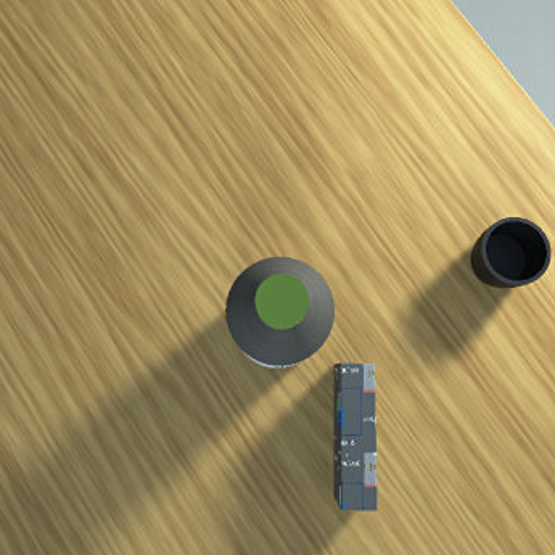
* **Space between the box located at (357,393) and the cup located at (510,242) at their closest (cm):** 11
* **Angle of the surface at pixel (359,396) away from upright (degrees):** 90
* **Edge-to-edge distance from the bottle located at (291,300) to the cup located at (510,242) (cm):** 13
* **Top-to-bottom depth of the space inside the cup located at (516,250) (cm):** 3
